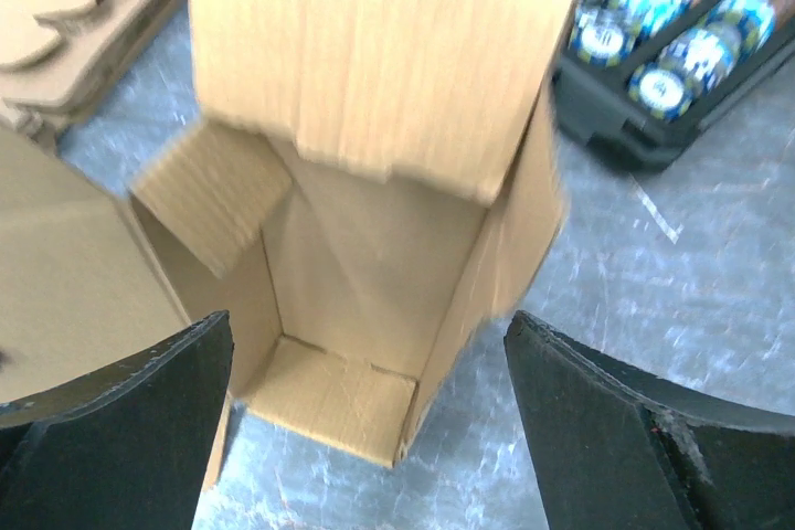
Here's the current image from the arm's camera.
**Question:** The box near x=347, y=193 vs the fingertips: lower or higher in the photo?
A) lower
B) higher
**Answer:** B)

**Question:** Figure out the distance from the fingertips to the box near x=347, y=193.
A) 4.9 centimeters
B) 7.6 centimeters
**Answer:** A)

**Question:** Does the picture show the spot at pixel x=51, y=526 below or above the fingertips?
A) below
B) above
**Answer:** A)

